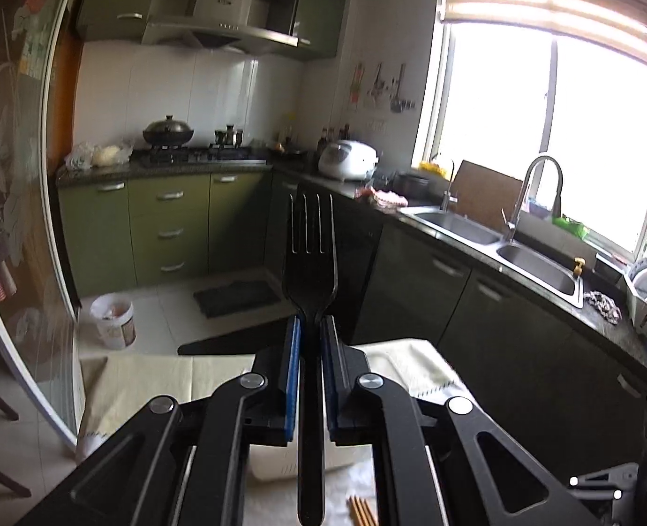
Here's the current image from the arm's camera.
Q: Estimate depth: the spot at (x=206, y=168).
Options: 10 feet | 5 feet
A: 5 feet
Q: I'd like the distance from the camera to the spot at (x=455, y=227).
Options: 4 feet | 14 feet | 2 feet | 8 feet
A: 4 feet
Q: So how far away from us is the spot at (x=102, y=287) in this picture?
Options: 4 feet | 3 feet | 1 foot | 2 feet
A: 4 feet
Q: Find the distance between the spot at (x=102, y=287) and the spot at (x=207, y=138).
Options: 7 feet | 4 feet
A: 4 feet
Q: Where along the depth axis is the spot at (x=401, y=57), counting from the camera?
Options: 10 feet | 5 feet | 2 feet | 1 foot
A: 5 feet
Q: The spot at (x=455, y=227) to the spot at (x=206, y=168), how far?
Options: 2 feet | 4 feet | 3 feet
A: 4 feet
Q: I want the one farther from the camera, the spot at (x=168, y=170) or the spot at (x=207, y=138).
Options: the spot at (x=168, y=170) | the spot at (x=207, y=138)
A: the spot at (x=207, y=138)
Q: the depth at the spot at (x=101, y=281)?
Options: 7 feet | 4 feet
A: 4 feet
